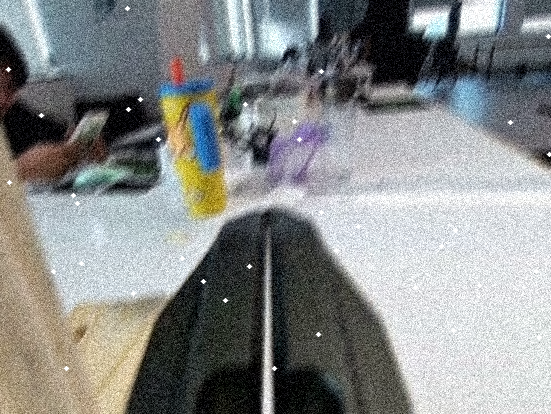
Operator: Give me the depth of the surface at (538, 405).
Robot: 24.5 cm
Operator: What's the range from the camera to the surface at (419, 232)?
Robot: 48.1 cm
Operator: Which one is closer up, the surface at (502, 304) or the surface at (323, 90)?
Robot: The surface at (502, 304)
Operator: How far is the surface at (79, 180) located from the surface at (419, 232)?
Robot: 70.5 cm
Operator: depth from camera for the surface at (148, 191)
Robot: 72.0 cm
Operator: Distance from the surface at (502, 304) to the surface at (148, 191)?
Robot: 62.0 cm
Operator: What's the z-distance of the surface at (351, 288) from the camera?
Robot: 6.6 cm
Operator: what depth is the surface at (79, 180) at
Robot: 77.6 cm
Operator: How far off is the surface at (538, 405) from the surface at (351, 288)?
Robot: 27.0 cm
